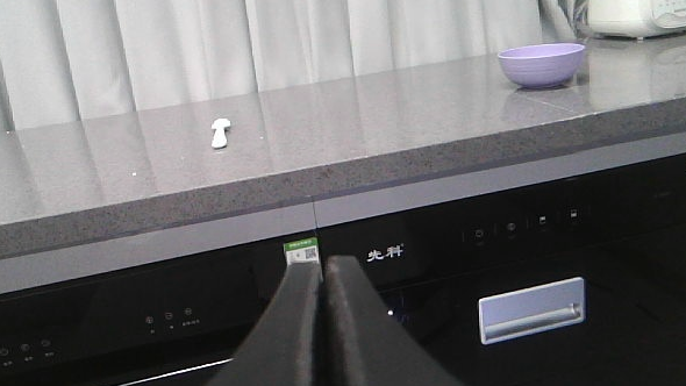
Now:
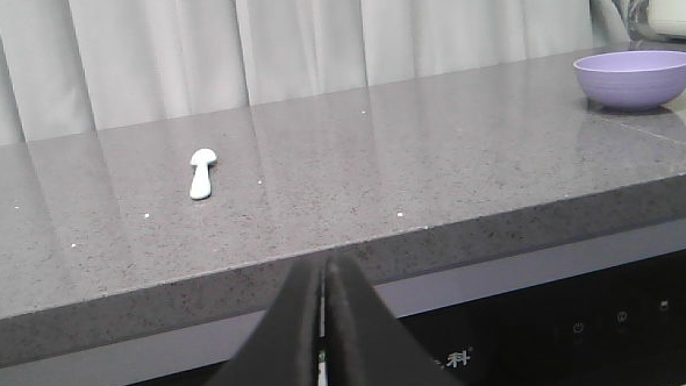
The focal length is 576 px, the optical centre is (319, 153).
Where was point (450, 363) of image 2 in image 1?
[388, 254]
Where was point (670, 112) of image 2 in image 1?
[565, 87]
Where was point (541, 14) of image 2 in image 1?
[498, 17]
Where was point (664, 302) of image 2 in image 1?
[542, 217]
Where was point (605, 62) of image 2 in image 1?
[520, 52]
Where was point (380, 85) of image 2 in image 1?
[365, 75]
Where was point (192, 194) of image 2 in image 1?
[212, 145]
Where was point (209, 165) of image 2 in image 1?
[225, 129]
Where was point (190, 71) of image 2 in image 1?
[210, 64]
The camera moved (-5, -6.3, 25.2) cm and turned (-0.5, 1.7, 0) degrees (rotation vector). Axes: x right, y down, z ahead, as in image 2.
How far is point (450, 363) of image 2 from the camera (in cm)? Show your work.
In image 1: (388, 254)
Lens distortion: small
With the camera's turn undone = (388, 254) rotated by (0.5, -1.7, 0) degrees = (371, 249)
Parallax in y = 249 - 363 = -114 px
Pixels from centre = 249 - 153 = 96 px
Depth = (focal length * move down - pixels from centre * move ahead) / parallax = (576 * (-6.3) - 96 * 25.2) / (-114) = (-3628.8 - 2419.2) / (-114) = -6048 / (-114) = 53.1 cm
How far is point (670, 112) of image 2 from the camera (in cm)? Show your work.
In image 1: (565, 87)
Lens distortion: small
With the camera's turn undone = (565, 87) rotated by (0.5, -1.7, 0) degrees = (545, 83)
Parallax in x = 545 - 670 = -125 px
Pixels from centre = 545 - 319 = 226 px
Depth = (focal length * move right - pixels from centre * move ahead) / parallax = (576 * (-5) - 226 * 25.2) / (-125) = (-2880 - 5695.2) / (-125) = -8575.2 / (-125) = 68.6 cm
